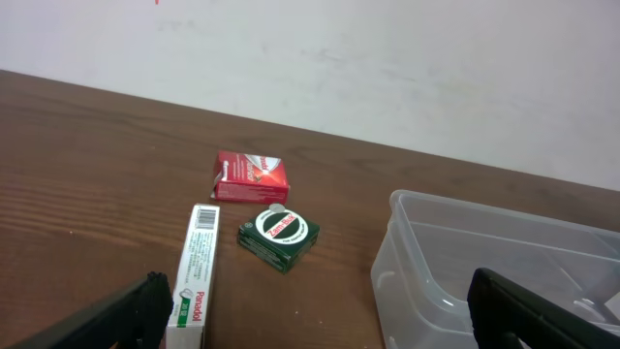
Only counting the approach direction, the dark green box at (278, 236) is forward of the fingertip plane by 18.9 cm.
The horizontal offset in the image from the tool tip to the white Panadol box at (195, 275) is 8.4 cm to the left.
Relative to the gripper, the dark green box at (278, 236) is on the left.
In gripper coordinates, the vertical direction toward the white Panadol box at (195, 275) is down.
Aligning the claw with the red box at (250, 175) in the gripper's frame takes 7.6 cm to the left and 9.7 cm down.
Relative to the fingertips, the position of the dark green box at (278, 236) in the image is higher.
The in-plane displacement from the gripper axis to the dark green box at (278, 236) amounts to 3.4 cm to the left and 12.3 cm down.
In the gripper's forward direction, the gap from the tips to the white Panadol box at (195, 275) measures 10.0 cm.
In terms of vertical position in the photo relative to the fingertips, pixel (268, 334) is further down.
